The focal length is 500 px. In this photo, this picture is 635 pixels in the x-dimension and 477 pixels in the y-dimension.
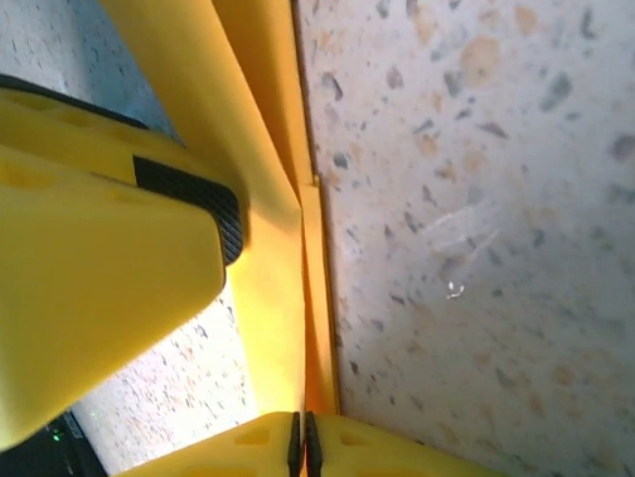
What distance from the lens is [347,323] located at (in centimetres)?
8.3

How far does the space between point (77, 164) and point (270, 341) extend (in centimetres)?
5.1

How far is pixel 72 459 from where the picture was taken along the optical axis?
40.1 centimetres

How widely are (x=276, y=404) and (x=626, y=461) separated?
0.225 ft

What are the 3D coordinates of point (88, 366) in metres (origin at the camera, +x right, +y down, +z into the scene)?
(-0.032, 0.018, 0.066)

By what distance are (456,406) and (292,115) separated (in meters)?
0.049

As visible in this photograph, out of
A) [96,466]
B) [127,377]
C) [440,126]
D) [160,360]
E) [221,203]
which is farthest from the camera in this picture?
[96,466]

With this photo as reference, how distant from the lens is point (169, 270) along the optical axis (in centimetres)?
7.3

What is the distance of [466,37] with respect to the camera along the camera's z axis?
0.053 m

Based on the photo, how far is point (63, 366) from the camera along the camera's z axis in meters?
0.063

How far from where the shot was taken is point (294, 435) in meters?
0.080

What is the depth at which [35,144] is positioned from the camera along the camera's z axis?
0.307 ft

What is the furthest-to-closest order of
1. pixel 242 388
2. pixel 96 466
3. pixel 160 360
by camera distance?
1. pixel 96 466
2. pixel 160 360
3. pixel 242 388

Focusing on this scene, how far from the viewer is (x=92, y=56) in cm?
14.1

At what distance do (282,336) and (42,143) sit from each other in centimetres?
6.0

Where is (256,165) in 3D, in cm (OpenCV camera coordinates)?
(-1.1, -1.2, 8.4)

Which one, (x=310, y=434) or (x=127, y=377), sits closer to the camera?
(x=310, y=434)

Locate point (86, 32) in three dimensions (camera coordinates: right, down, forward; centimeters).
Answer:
(-6.7, -5.9, 14.0)

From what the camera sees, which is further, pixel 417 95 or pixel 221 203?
pixel 221 203

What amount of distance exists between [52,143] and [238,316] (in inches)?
2.01

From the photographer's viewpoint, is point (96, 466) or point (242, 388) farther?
point (96, 466)

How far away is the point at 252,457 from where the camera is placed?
70mm
